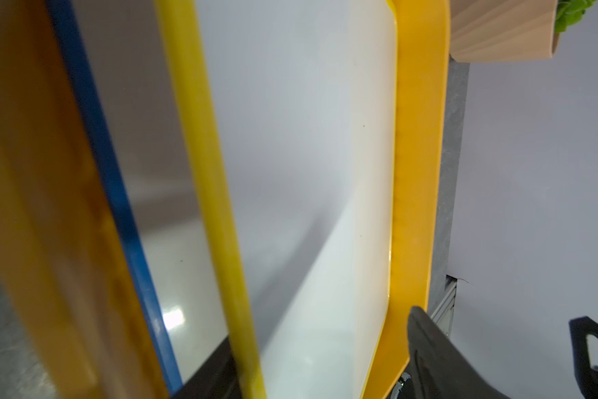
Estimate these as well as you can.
What's the distance between the gripper's fingertips and the blue-edged whiteboard at (108,166)? 12.6 centimeters.
